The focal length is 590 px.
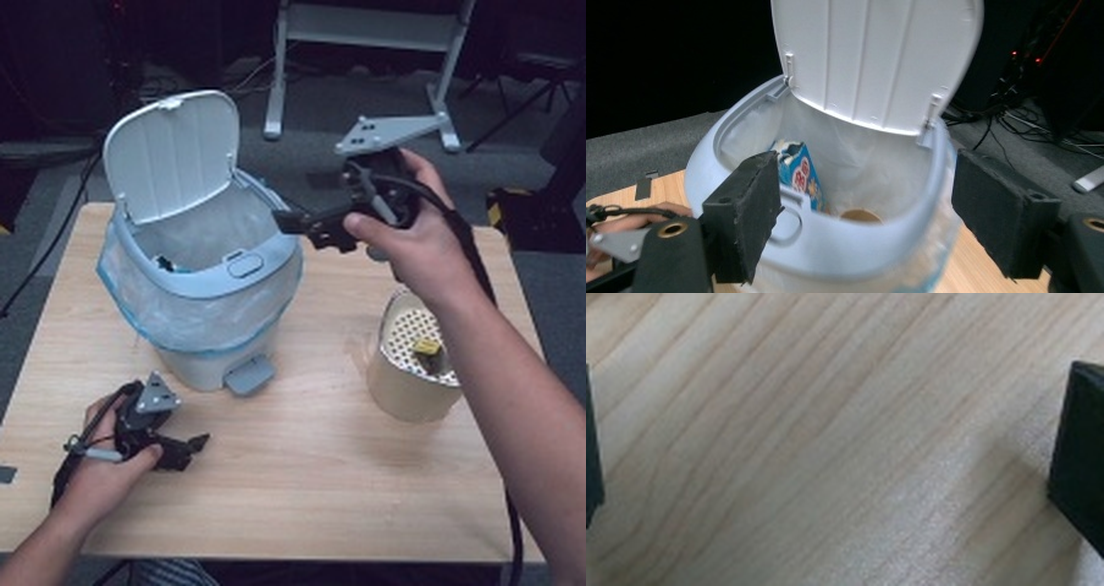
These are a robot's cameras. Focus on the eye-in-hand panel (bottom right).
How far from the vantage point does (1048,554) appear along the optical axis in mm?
103

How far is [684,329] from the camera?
0.112 m

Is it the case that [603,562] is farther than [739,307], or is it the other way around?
[739,307]

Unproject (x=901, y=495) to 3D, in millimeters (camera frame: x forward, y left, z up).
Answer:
(104, -10, -10)

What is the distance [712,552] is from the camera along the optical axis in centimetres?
9.6

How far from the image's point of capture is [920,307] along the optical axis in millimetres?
119

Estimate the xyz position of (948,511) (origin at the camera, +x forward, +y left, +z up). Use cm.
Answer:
(10.4, -1.7, -1.2)

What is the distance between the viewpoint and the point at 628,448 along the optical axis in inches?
4.00

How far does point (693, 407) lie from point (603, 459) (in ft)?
0.060

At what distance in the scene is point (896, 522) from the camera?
4.01 inches

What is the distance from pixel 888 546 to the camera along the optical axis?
10.0cm

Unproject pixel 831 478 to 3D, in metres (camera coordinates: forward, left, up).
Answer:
(0.104, 0.003, -0.007)

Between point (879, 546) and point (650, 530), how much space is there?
0.039 m

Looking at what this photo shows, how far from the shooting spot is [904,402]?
0.363 feet

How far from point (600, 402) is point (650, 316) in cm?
2.0

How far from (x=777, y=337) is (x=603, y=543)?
4.9 cm

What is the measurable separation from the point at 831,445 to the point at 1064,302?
0.058 metres

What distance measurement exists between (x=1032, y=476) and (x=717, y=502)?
0.055 meters

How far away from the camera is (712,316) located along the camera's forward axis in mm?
113

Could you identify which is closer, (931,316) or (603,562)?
(603,562)
